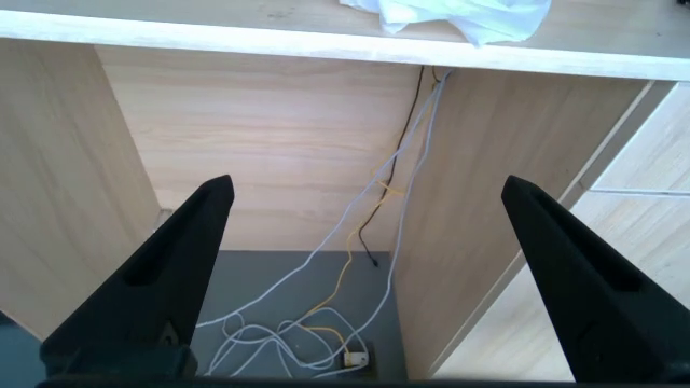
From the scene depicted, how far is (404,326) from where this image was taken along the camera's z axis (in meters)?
1.015

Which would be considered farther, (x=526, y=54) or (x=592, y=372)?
(x=526, y=54)

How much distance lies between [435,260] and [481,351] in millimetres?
204

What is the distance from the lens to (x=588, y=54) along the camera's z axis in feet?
0.900

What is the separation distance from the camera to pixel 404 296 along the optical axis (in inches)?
40.55

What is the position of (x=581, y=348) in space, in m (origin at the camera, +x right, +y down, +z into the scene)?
(0.061, 0.036, 0.088)

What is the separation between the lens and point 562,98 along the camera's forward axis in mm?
417

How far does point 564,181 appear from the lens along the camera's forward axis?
415 millimetres

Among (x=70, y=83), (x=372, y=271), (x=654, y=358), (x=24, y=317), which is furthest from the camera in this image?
(x=372, y=271)

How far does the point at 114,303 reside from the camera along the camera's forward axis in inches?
2.98

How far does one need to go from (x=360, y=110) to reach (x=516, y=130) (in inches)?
15.48

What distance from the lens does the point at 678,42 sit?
288 mm

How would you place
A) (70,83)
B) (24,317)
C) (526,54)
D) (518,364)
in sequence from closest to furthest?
1. (526,54)
2. (24,317)
3. (70,83)
4. (518,364)

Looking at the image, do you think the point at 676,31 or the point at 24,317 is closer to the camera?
the point at 676,31

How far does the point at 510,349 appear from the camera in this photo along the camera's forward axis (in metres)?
0.699

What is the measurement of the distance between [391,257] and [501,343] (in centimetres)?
51.8

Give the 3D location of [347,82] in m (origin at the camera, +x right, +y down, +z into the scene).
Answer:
(0.015, -0.265, 0.768)

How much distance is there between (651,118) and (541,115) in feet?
0.454

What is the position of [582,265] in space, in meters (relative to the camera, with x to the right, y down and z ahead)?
(0.061, 0.015, 0.088)

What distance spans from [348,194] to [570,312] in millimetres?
928

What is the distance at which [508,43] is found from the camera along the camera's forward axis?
0.881 feet

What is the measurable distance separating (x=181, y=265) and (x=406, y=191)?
933 millimetres

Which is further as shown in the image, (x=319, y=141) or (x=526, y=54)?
(x=319, y=141)
